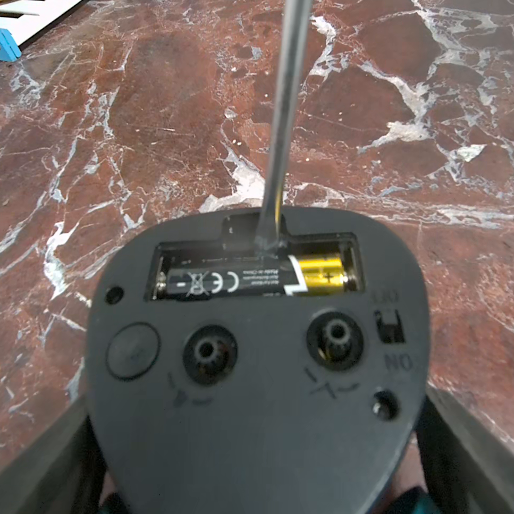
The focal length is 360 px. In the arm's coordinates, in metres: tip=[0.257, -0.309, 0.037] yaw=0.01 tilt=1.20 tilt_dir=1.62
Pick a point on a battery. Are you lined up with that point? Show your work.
Battery: pixel (295, 275)
Spot straight below the gripper: (264, 408)
Offset right in the picture ≈ 0.011 m
Offset up in the picture ≈ 0.019 m
Picture right, in the arm's axes = (cos(yaw), sin(yaw)) = (cos(0.01), sin(0.01)) = (1.000, 0.010)
Picture up, in the arm's axes = (-sin(yaw), cos(yaw)) = (-0.010, 1.000)
Move = offset right × picture right + offset up × picture up = 0.011 × (1.000, 0.010) + 0.019 × (-0.010, 1.000) = (0.011, 0.019) m
New position = tip + move = (0.257, -0.309) + (0.011, 0.019) = (0.268, -0.290) m
Length of the move = √(0.011² + 0.019²) = 0.022 m
Lined up (within 0.02 m)? 0.022 ≥ 0.02, so no
